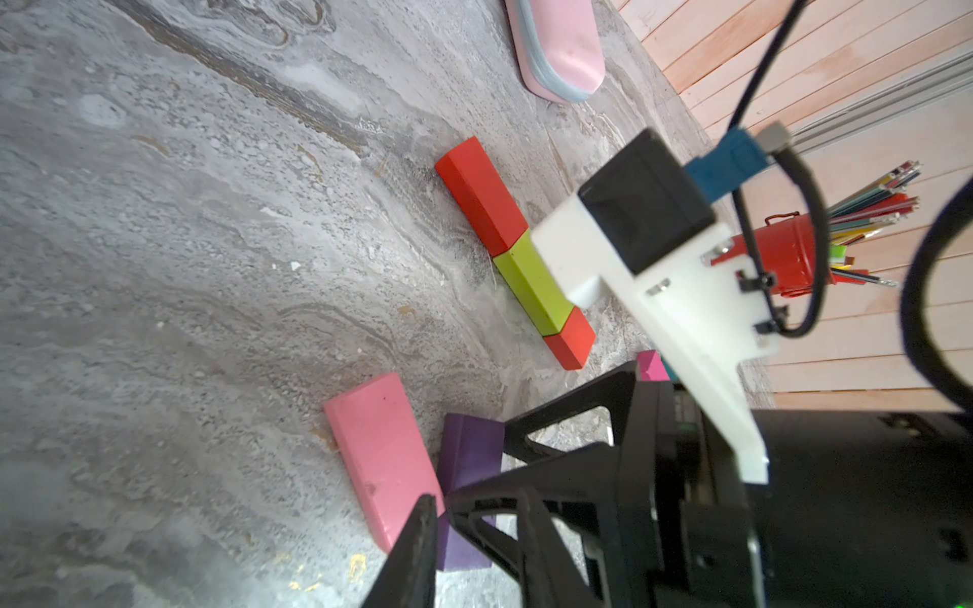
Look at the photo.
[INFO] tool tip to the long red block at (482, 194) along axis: 13.7 cm.
